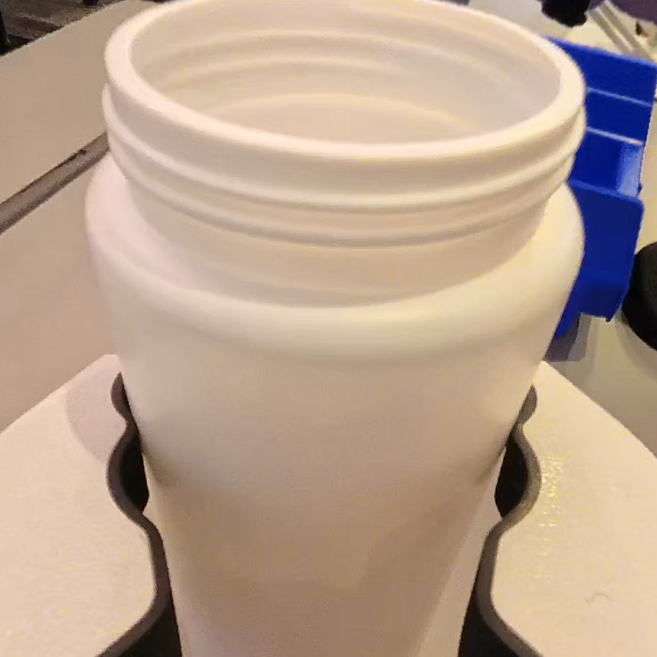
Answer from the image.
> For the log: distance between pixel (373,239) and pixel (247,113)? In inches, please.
1.8
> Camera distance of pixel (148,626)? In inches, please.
2.6
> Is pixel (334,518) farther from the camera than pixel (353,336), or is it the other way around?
pixel (334,518)
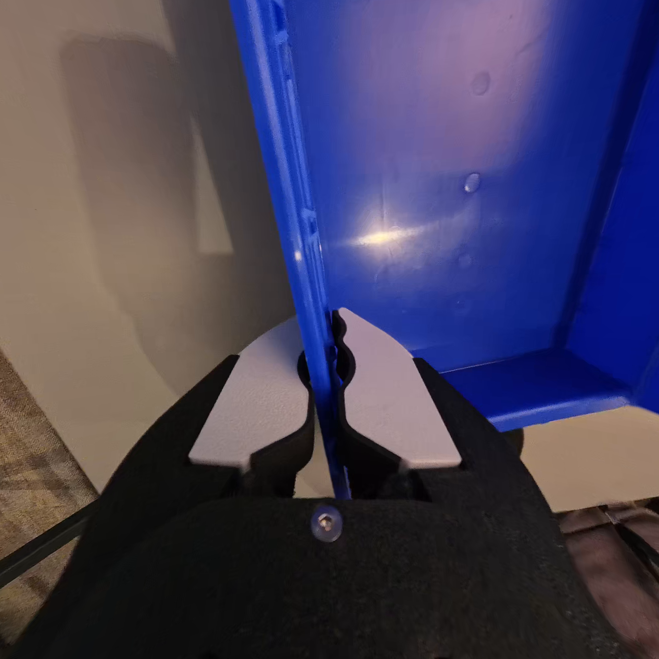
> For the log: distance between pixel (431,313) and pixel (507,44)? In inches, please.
5.4
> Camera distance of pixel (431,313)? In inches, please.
7.4
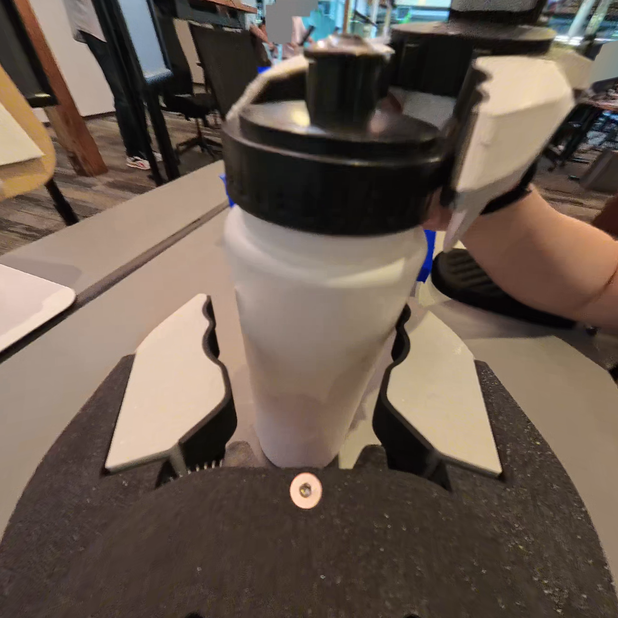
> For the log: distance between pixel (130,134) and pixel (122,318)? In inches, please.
117.4
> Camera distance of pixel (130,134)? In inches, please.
93.1
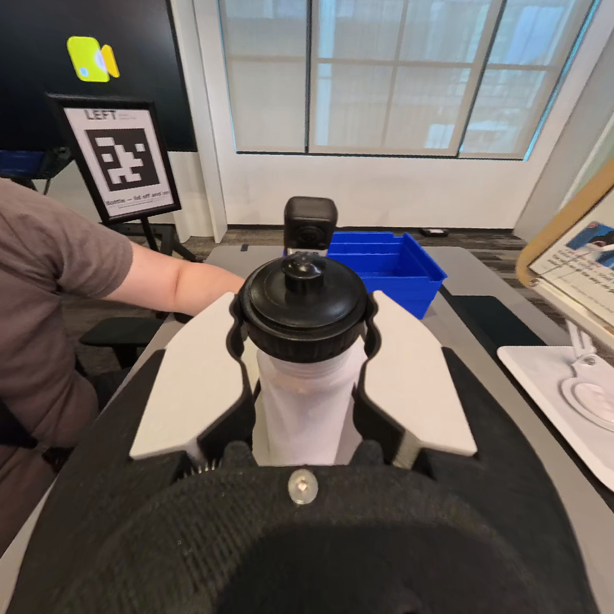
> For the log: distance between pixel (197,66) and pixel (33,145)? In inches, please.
60.5
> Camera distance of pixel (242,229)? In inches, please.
116.5
